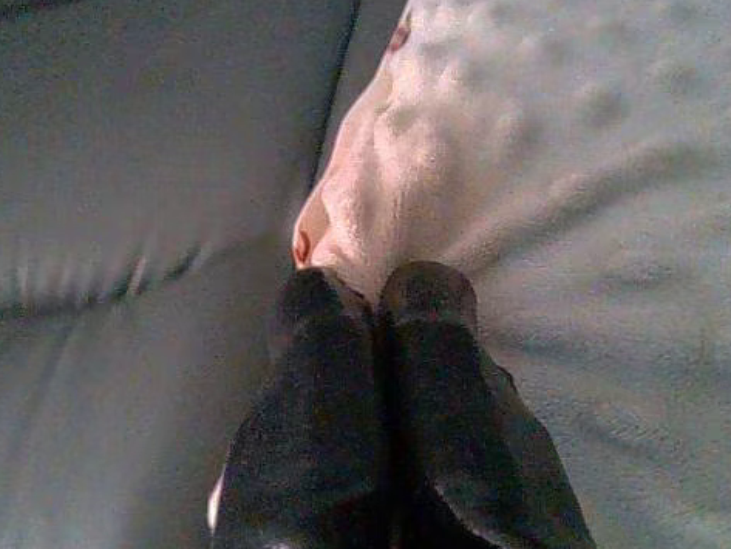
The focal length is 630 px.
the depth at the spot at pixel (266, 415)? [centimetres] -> 6.5 cm
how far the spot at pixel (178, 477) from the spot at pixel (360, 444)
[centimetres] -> 18.9 cm
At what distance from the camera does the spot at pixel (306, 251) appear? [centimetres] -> 10.7 cm
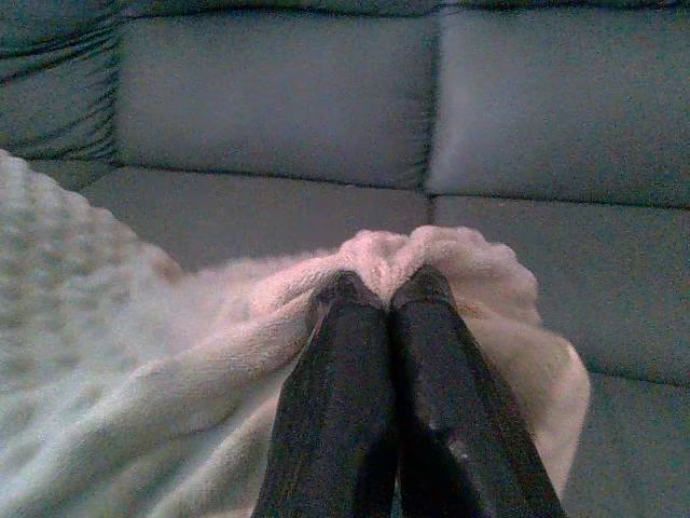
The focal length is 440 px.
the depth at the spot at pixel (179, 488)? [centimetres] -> 9.0 cm
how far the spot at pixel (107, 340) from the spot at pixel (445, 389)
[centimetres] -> 10.2 cm
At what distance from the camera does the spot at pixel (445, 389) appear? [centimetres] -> 6.2 cm
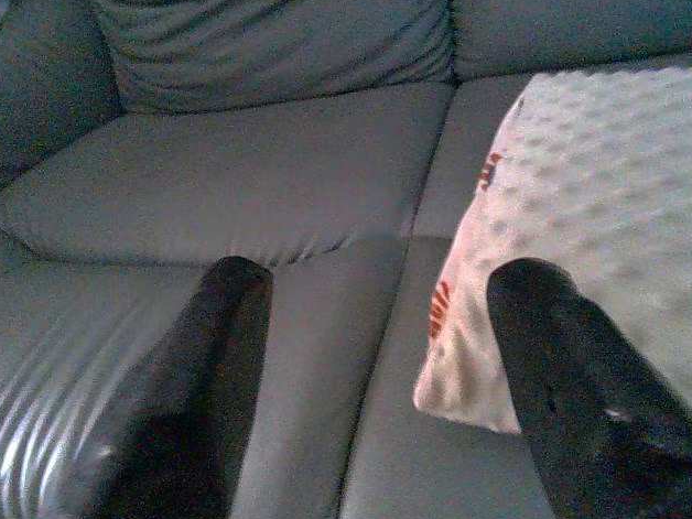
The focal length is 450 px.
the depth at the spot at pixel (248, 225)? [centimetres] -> 41.0 cm
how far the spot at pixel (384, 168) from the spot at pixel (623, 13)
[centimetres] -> 28.2 cm
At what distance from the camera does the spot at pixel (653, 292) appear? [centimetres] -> 14.2 cm
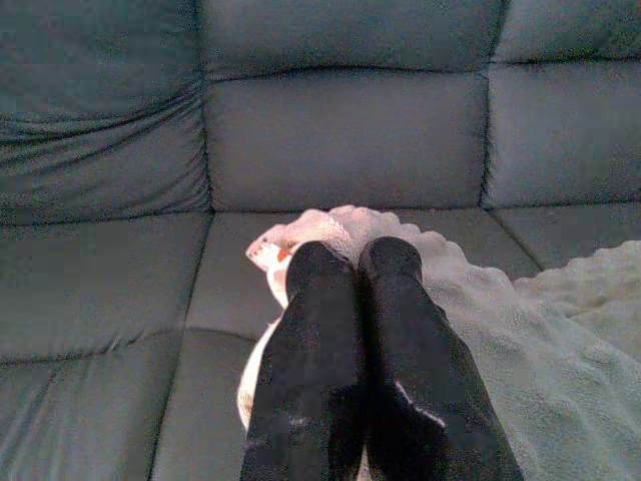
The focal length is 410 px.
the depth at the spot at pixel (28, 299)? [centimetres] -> 57.5 cm
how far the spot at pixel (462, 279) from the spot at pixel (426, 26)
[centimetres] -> 72.6 cm
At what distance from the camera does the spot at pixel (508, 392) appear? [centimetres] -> 8.9 cm
